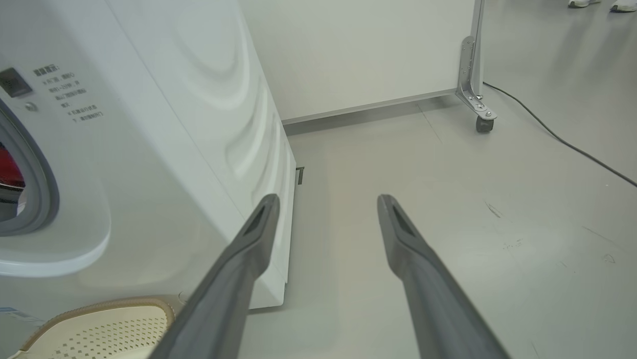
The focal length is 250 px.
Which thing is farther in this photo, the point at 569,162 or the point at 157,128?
the point at 569,162

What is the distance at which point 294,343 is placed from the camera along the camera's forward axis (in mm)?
413

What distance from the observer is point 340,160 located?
0.80 m

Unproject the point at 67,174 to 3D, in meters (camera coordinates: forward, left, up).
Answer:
(0.256, 0.267, 0.006)

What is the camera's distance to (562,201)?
1.674 feet

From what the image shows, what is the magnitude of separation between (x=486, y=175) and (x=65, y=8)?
2.448 feet

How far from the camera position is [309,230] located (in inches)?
23.87

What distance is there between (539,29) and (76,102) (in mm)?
1866

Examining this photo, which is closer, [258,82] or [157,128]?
[157,128]

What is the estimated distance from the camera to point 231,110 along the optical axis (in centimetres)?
39.9

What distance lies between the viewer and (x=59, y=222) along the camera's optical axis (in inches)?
11.91

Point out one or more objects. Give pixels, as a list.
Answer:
- floor cable (564,142)

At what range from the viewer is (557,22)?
4.363 feet

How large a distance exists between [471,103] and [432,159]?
9.54 inches

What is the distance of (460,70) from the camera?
803 mm

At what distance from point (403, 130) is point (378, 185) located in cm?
27.7

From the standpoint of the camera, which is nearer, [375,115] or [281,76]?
[281,76]

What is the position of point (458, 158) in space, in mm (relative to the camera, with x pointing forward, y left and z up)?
(688, -379, 57)
